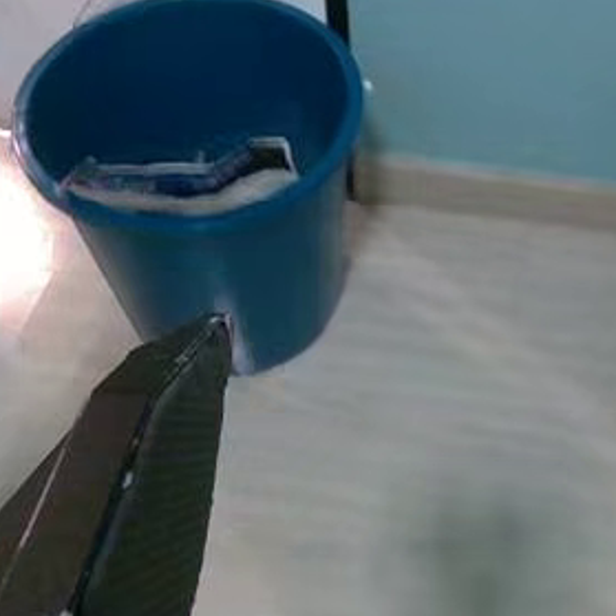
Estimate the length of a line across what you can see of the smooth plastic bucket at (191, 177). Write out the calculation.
Real span ≈ 25.5 cm
Edges: (20, 159), (345, 194)
Span in pixels = sqrt((345 - 20)^2 + (194 - 159)^2) = 327 px
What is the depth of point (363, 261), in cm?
96.4
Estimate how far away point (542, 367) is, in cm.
88.9
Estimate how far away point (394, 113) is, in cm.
93.6
